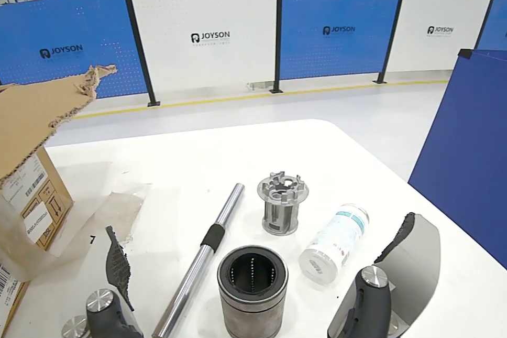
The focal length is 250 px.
If someone looks at a mirrored copy of this photo, which side, right or left, should they search for the white bottle at (x=335, y=244)? Format: JSON
Answer:
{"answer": "left"}
If a vertical crop line were drawn between the white bottle at (x=335, y=244) and the upright cylindrical bearing, which side, right or left, should you keep to retain the upright cylindrical bearing? Format: JSON
Answer:
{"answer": "left"}
If a horizontal line sweeps up the photo from its bottom edge, which would it touch first, the white bottle at (x=335, y=244) or the upright cylindrical bearing? Format: JSON
Answer:
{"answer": "the upright cylindrical bearing"}
If y increases upward from the bottom of the image, is the y of the upright cylindrical bearing minus the y of the white bottle at (x=335, y=244) negative or positive? Format: JSON
Answer:
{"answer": "negative"}
